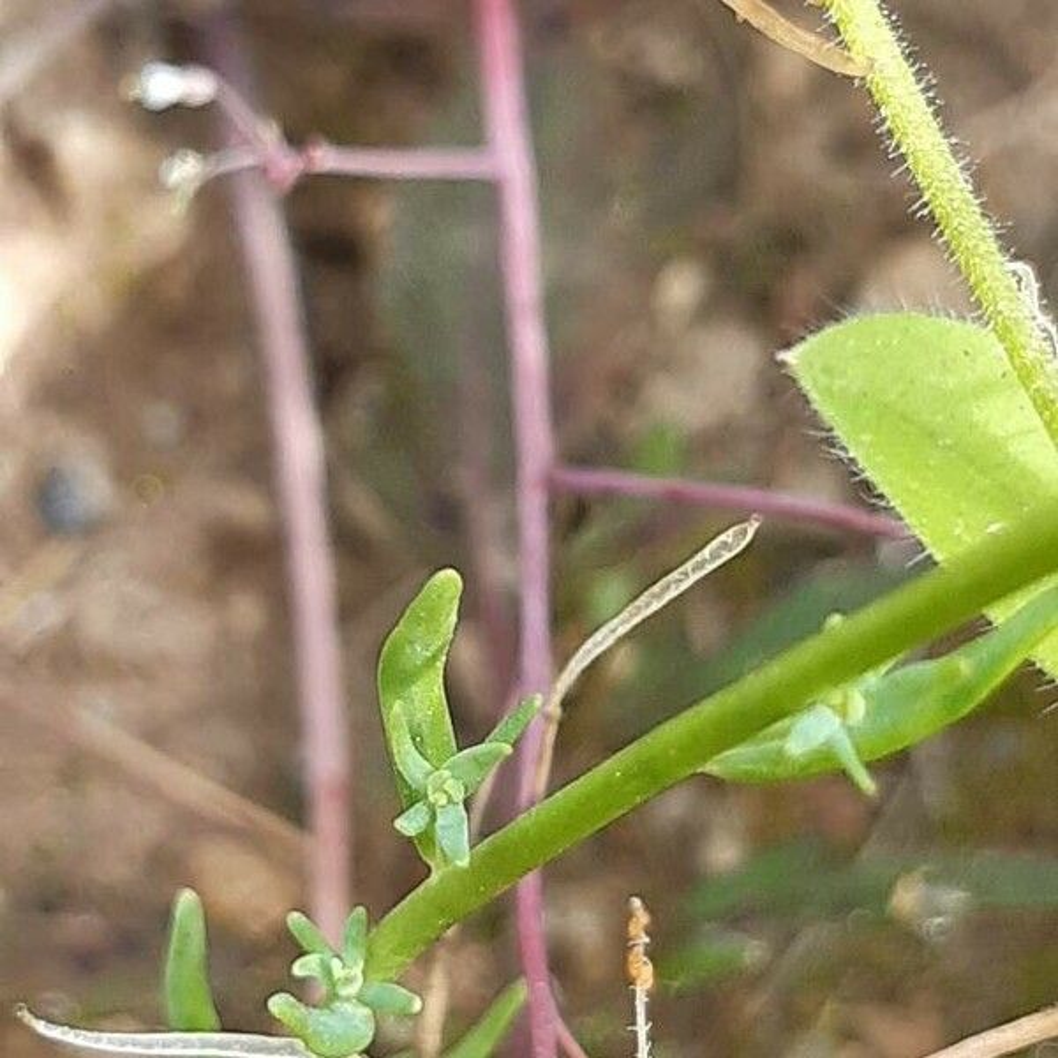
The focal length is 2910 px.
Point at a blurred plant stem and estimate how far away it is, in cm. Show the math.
Position in the image: (297, 505)
Opposite edges: (233, 18), (339, 935)
Span in pixels = sqrt((339 - 233)**2 + (935 - 18)**2) = 923 px
Actual span ~ 6.3 cm
Depth = focal length * actual span / span in pixels = 2910 * 6.3 / 923 = 19.9 cm
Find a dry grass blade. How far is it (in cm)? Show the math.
Position in the image: (635, 619)
Opposite edges: (536, 796), (755, 517)
Span in pixels = sqrt((755 - 536)**2 + (796 - 517)**2) = 355 px
Actual span ~ 1.7 cm
Depth = focal length * actual span / span in pixels = 2910 * 1.7 / 355 = 13.9 cm
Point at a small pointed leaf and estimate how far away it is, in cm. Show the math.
Position in the image: (422, 674)
Opposite edges: (408, 806), (434, 573)
Span in pixels = sqrt((434 - 408)**2 + (806 - 573)**2) = 234 px
Actual span ~ 1.1 cm
Depth = focal length * actual span / span in pixels = 2910 * 1.1 / 234 = 13.7 cm
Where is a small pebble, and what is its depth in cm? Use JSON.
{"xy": [74, 496], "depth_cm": 21.1}
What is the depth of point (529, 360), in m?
0.182
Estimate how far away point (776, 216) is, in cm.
20.8
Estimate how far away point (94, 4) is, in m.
0.202
